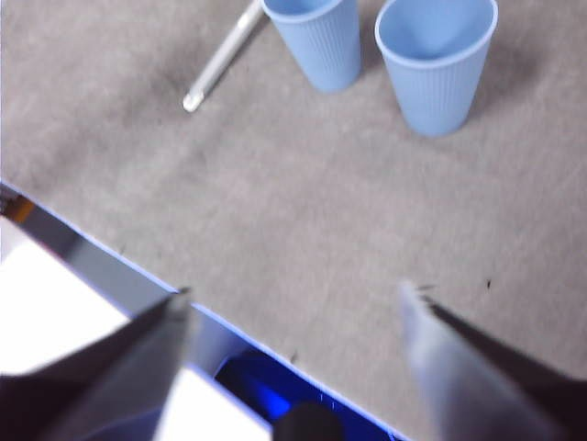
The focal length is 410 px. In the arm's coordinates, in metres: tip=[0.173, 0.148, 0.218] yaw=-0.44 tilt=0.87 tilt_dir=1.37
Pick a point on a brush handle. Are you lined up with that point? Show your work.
Brush handle: pixel (221, 60)
Where the gripper would land, going straight down: (372, 374)
Error right in the picture ≈ -0.148 m
Error up in the picture ≈ 0.343 m
Picture right, in the arm's axes = (cos(yaw), sin(yaw)) = (cos(-0.44), sin(-0.44)) = (0.905, -0.426)
Picture up, in the arm's axes = (-sin(yaw), cos(yaw)) = (0.426, 0.905)
Move = error right · picture right + error up · picture up = -0.148 · (0.905, -0.426) + 0.343 · (0.426, 0.905) = (0.012, 0.373) m
Target = tip + move = (0.173, 0.148) + (0.012, 0.373) = (0.185, 0.521) m
Length of the move = √(0.012² + 0.373²) = 0.373 m
Lined up (within 0.02 m)? 0.373 ≥ 0.02, so no
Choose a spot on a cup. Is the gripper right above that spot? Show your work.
Cup: pixel (437, 69)
Where the gripper would land, going straight down: (372, 374)
Error right in the picture ≈ 0.067 m
Error up in the picture ≈ 0.174 m
Picture right, in the arm's axes = (cos(yaw), sin(yaw)) = (cos(-0.44), sin(-0.44)) = (0.905, -0.426)
Picture up, in the arm's axes = (-sin(yaw), cos(yaw)) = (0.426, 0.905)
Move = error right · picture right + error up · picture up = 0.067 · (0.905, -0.426) + 0.174 · (0.426, 0.905) = (0.135, 0.129) m
Target = tip + move = (0.173, 0.148) + (0.135, 0.129) = (0.308, 0.277) m
Length of the move = √(0.135² + 0.129²) = 0.187 m
Lined up (within 0.02 m)? 0.187 ≥ 0.02, so no
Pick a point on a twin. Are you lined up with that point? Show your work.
Twin: pixel (320, 41)
Where the gripper would land, going straight down: (372, 374)
Error right in the picture ≈ -0.017 m
Error up in the picture ≈ 0.257 m
Picture right, in the arm's axes = (cos(yaw), sin(yaw)) = (cos(-0.44), sin(-0.44)) = (0.905, -0.426)
Picture up, in the arm's axes = (-sin(yaw), cos(yaw)) = (0.426, 0.905)
Move = error right · picture right + error up · picture up = -0.017 · (0.905, -0.426) + 0.257 · (0.426, 0.905) = (0.094, 0.240) m
Target = tip + move = (0.173, 0.148) + (0.094, 0.240) = (0.267, 0.388) m
Length of the move = √(0.094² + 0.240²) = 0.258 m
Lined up (within 0.02 m)? 0.258 ≥ 0.02, so no
